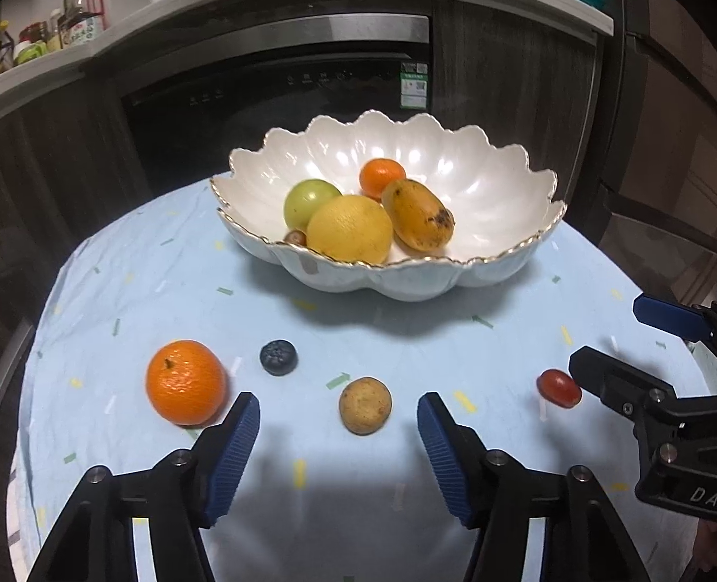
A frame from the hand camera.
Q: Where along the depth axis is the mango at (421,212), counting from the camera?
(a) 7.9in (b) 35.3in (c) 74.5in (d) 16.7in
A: a
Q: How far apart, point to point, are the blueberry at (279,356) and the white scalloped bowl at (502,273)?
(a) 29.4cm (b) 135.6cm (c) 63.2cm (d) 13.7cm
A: d
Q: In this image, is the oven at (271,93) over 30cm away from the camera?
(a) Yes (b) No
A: a
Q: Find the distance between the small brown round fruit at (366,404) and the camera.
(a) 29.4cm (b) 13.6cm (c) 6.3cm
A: b
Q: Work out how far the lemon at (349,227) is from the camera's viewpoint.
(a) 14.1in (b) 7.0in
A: b
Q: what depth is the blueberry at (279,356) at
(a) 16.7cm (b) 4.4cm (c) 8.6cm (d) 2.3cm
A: a
